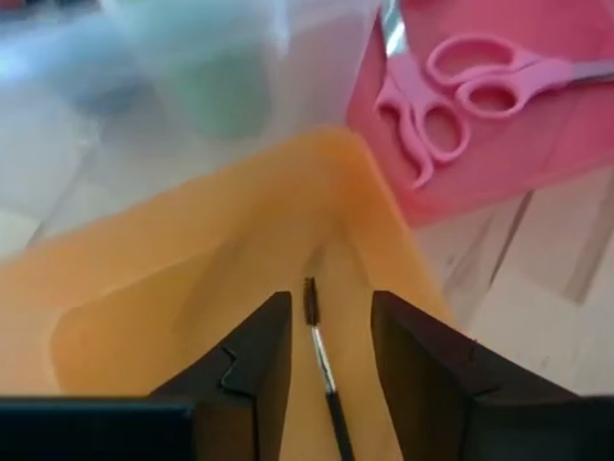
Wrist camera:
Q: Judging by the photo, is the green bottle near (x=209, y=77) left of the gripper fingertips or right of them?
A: left
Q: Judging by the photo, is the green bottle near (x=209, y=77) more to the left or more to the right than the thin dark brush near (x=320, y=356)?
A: left
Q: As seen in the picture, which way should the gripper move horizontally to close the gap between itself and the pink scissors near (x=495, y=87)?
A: right
